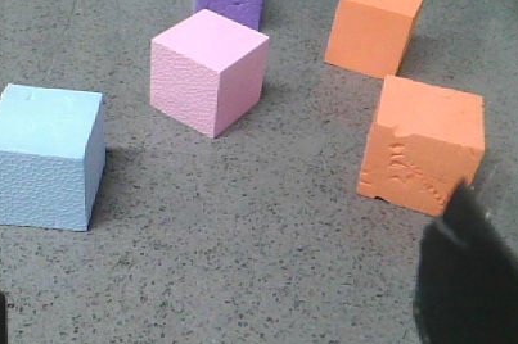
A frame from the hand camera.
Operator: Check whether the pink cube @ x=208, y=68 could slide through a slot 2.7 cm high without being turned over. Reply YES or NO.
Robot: NO
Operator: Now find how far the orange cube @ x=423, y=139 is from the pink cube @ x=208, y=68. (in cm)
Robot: 14.1
